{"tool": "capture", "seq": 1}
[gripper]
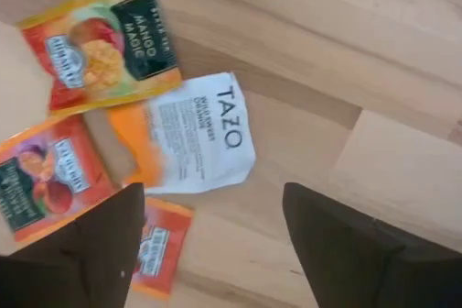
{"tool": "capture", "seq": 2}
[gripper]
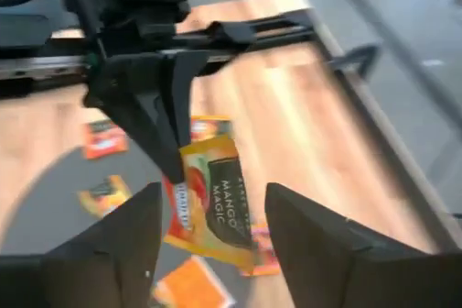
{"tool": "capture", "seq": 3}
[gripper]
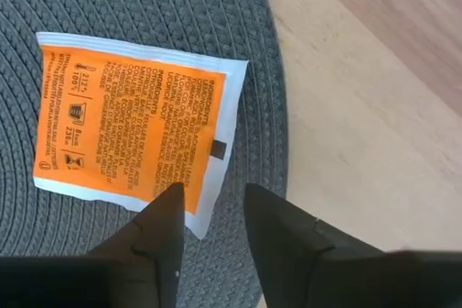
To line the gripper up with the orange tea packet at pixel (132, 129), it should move 3cm left and 2cm up.
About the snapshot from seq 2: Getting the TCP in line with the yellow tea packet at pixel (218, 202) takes 1cm right and 3cm down.
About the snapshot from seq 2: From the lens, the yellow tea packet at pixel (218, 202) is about 16cm away.
